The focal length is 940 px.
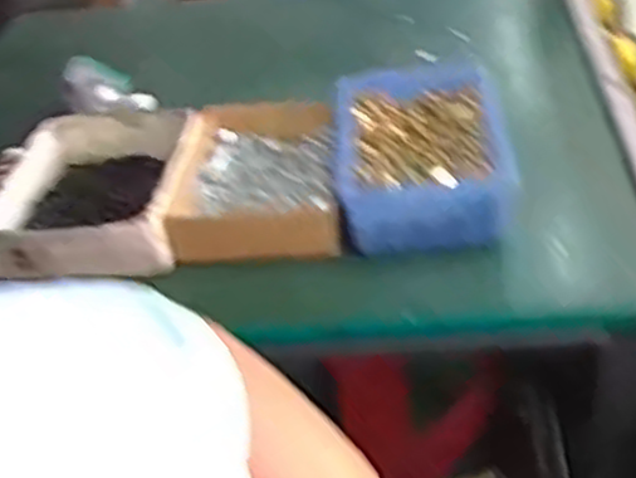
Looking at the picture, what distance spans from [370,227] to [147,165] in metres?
0.252

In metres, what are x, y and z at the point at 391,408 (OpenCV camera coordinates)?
(0.104, 0.239, 1.333)

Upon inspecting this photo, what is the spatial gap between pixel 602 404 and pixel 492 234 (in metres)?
0.218

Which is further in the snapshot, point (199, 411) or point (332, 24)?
point (332, 24)

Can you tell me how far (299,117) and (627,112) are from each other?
29.7cm

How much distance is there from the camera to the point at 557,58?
1171 mm

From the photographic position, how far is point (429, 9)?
3.721 feet

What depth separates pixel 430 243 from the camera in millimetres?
712

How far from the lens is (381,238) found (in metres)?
0.712

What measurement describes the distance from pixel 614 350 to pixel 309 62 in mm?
537

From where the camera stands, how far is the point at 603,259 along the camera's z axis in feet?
4.085

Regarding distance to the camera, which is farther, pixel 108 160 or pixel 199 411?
pixel 108 160

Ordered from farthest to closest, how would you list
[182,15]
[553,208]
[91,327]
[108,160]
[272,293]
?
[553,208], [182,15], [108,160], [272,293], [91,327]

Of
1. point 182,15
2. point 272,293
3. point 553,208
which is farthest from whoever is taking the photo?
point 553,208

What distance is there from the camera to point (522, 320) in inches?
25.99

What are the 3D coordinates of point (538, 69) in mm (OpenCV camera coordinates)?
(283, -217, 1189)

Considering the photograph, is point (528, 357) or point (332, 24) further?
point (528, 357)

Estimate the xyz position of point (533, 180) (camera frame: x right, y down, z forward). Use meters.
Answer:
(0.299, -0.081, 1.291)

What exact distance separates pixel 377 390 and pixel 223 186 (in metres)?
0.602

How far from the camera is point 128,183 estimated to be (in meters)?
0.851

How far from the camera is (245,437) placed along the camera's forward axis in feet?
1.314

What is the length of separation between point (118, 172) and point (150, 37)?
33.3 cm

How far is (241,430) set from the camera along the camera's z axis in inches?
15.80
